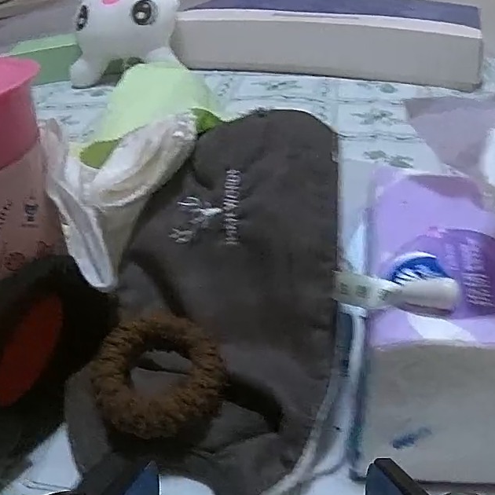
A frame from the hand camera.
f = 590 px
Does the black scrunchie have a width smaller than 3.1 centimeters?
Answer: Nope
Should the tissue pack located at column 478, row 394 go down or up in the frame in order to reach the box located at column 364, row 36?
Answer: Up
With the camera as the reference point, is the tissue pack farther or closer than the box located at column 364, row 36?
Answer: Closer
